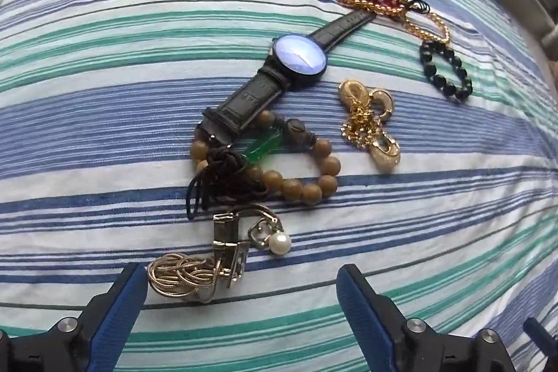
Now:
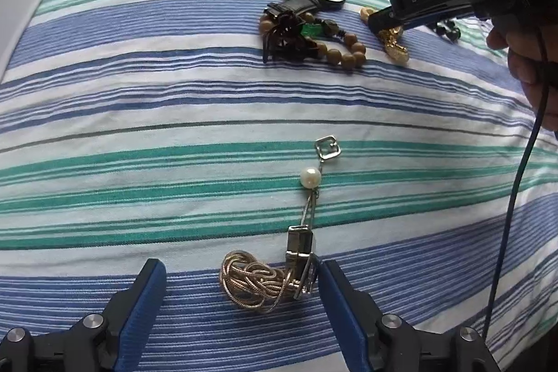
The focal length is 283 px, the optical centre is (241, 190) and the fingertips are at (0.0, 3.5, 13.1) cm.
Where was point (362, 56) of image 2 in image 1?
[332, 181]
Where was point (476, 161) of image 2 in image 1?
[454, 288]
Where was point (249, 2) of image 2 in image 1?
[187, 91]
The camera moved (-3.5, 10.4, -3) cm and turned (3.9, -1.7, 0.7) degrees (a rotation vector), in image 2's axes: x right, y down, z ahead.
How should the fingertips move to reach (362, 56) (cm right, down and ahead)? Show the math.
Match in image 1: (332, 181)
Lens distortion: too large to triangulate
Depth ~ 17.5 cm
Right of the camera ~ 8.9 cm
Down from the camera ~ -9.8 cm
Offset = (right, down, depth) - fingertips = (8.9, -9.8, 17.5) - (0.0, 3.5, 13.1) = (8.9, -13.3, 4.4) cm
Would the fingertips close on that exact spot? no
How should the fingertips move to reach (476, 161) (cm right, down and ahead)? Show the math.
Match in image 1: (454, 288)
Lens distortion: too large to triangulate
Depth ~ 17.6 cm
Right of the camera ~ 19.8 cm
Down from the camera ~ -2.4 cm
Offset = (right, down, depth) - fingertips = (19.8, -2.4, 17.6) - (0.0, 3.5, 13.1) = (19.8, -5.9, 4.5) cm
Would the fingertips close on that exact spot? no
